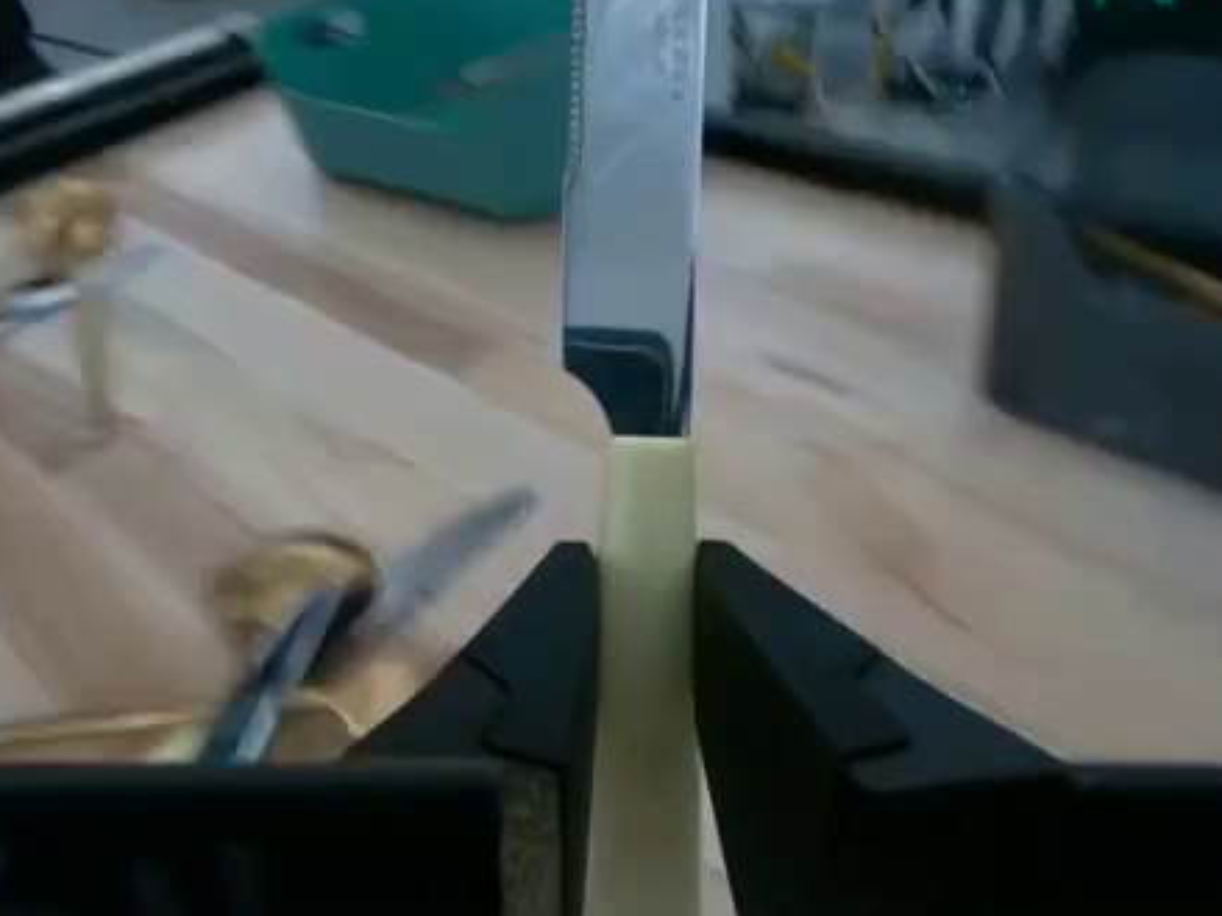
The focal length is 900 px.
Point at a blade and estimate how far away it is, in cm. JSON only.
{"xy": [619, 321], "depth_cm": 10.5}
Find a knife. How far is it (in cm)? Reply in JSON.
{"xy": [633, 101], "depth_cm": 10.4}
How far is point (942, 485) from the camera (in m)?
0.294
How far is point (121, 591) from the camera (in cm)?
29.1
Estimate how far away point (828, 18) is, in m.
2.927
